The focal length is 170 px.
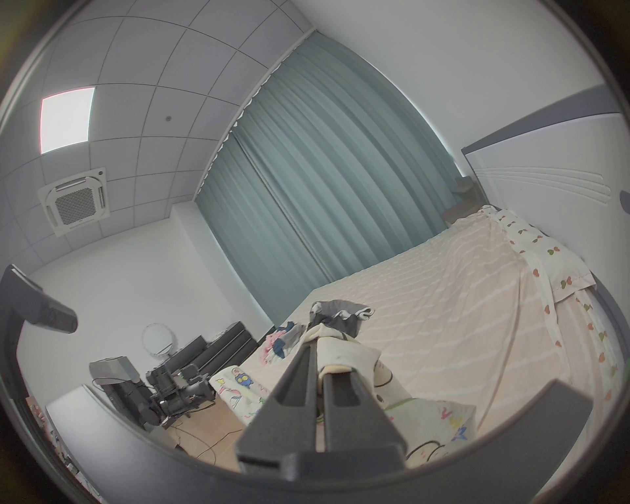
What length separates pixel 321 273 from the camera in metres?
2.073

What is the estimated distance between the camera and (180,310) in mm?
2190

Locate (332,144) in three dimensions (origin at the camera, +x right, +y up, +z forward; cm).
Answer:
(18.1, 106.3, 150.3)

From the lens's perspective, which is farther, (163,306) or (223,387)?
(163,306)

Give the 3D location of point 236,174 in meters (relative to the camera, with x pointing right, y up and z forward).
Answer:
(-1.100, 1.098, 2.144)

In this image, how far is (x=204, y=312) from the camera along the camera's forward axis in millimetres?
2463

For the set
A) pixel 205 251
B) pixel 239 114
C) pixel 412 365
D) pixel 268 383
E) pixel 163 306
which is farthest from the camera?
pixel 205 251

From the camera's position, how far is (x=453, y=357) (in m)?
0.328

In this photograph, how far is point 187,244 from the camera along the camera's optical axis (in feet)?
8.391

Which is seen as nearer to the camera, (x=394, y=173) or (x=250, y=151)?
(x=394, y=173)

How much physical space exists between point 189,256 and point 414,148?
3566mm

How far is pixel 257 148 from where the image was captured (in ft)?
6.145

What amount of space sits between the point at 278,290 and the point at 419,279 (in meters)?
2.086

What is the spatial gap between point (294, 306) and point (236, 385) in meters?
2.282

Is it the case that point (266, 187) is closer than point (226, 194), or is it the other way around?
point (266, 187)

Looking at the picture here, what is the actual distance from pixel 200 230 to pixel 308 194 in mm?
2187

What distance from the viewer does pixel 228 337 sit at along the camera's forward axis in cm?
226.0

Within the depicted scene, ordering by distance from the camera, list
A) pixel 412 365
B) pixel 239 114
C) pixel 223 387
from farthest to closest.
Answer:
pixel 239 114 > pixel 412 365 > pixel 223 387

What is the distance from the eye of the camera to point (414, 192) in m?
1.358

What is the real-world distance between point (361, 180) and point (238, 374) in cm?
166.3

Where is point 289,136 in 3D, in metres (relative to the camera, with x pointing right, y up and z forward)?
(-0.274, 1.284, 1.650)

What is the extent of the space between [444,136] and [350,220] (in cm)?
114.8

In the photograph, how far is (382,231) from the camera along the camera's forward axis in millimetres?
1603
